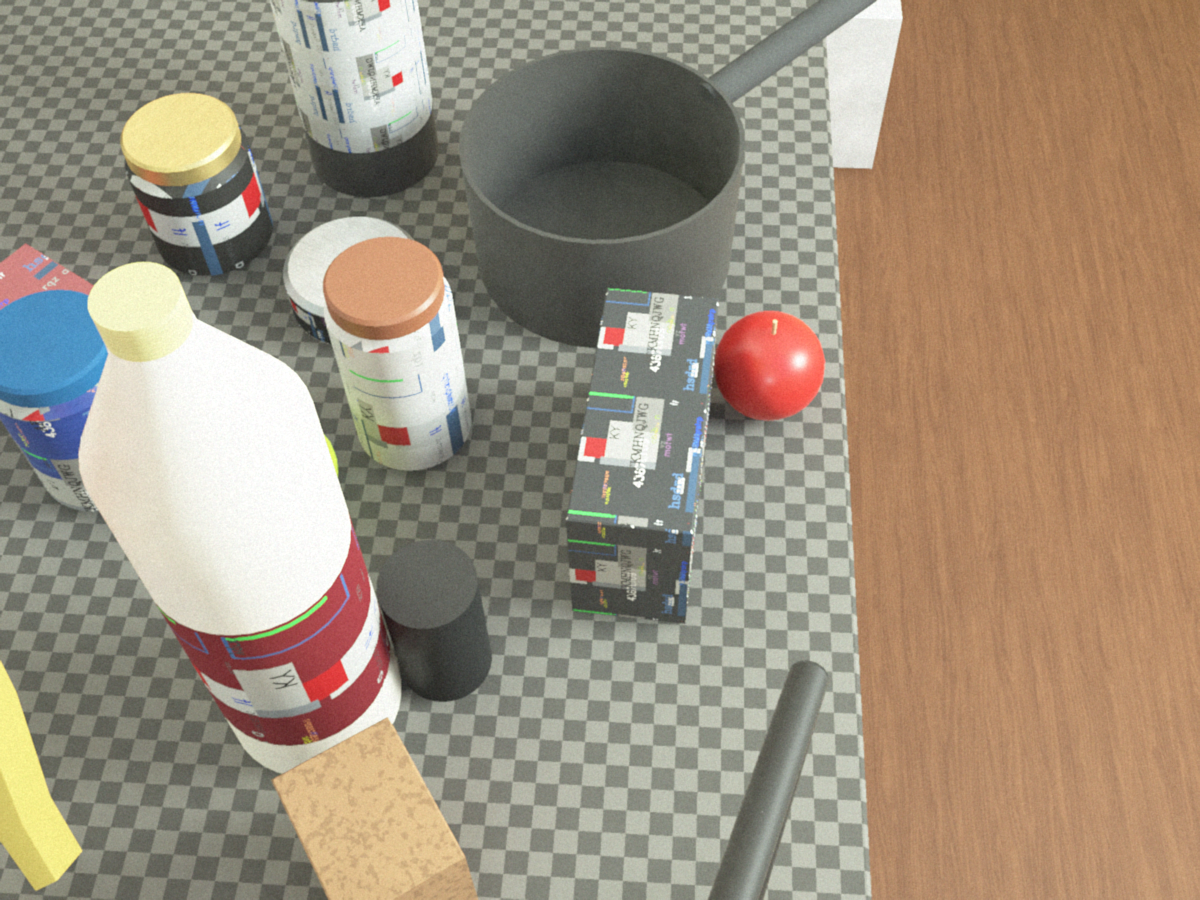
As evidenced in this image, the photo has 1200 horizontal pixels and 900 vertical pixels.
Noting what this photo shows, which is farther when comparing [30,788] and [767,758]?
[30,788]

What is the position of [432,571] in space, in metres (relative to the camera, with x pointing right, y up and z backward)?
(-0.080, -0.058, -0.637)

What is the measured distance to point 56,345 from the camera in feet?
2.238

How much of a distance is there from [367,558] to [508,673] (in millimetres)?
107

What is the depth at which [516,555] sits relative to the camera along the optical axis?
73.6 cm

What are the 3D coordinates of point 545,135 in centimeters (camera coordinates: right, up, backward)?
(-3.6, 20.8, -87.8)

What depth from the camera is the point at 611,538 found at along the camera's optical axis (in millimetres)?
647

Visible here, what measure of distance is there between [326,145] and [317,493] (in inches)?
16.66

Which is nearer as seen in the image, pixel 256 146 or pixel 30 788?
pixel 30 788

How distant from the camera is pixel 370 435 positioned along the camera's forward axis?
74.5 centimetres

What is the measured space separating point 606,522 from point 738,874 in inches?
12.31

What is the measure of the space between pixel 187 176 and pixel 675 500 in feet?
1.202

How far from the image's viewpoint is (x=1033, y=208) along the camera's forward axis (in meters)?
2.017

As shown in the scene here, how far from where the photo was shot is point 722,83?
32.13 inches

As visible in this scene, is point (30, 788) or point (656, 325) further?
point (656, 325)

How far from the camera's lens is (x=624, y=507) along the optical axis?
0.642m

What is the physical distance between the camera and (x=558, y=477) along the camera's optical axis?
76.6cm
